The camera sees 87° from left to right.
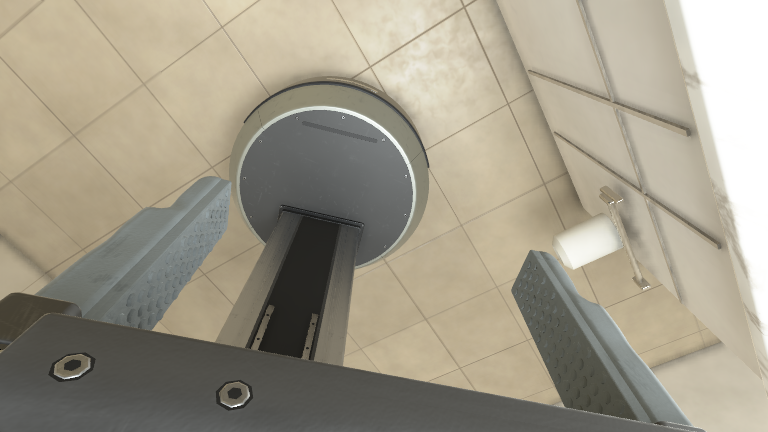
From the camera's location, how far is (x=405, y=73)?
1188mm

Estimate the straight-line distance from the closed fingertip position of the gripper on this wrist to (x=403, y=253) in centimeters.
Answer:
131.2

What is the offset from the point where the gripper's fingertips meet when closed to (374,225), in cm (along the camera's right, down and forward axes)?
(-2.5, 1.8, 96.8)

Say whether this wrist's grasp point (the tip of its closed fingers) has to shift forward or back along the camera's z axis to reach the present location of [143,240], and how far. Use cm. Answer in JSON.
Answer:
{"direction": "back", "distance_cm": 5.3}

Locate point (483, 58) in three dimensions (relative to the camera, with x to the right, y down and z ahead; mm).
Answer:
(285, -451, 1170)

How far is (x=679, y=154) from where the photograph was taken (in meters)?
0.595

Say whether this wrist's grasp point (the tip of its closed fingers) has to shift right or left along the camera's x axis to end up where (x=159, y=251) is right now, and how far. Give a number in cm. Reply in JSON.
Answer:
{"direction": "left", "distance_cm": 5.3}

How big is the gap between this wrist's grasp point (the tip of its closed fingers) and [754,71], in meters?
0.474

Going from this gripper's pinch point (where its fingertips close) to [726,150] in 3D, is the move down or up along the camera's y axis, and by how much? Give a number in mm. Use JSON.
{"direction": "up", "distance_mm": 80}

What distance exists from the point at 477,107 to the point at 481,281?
638 millimetres

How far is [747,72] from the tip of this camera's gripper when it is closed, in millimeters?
469

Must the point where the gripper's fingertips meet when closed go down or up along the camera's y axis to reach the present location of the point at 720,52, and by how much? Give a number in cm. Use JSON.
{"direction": "up", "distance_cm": 16.8}

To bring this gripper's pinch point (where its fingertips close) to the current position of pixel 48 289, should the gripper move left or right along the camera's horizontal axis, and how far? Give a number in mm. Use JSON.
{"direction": "left", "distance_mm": 64}

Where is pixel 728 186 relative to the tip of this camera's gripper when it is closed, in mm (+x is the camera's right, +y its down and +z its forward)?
(394, -42, 313)

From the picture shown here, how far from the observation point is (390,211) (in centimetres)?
110.2

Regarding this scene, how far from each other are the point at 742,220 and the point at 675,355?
1519 millimetres

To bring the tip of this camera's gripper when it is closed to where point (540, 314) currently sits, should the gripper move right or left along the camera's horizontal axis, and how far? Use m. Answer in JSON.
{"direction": "right", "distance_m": 0.053}

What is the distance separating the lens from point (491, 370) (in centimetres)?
170.5

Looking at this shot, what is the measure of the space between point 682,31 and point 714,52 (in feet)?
0.119

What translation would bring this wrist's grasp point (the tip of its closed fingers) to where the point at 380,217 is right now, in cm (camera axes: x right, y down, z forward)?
(-0.8, -0.4, 95.7)
